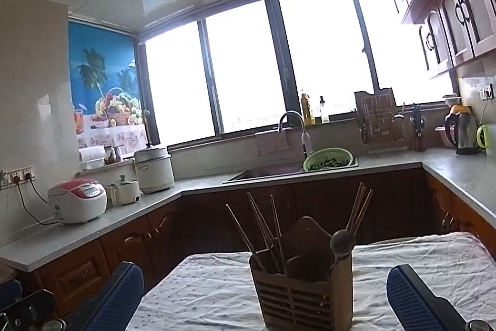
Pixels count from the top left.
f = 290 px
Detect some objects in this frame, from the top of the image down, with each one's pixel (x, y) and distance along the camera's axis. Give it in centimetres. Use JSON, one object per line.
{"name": "electric kettle", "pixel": [460, 126], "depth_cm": 129.1}
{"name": "green plastic basket", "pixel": [342, 155], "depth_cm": 176.0}
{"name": "white rice cooker", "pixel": [153, 168], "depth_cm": 188.1}
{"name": "white electric pot", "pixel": [127, 192], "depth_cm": 161.5}
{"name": "white rice cooker", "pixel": [79, 200], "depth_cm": 123.5}

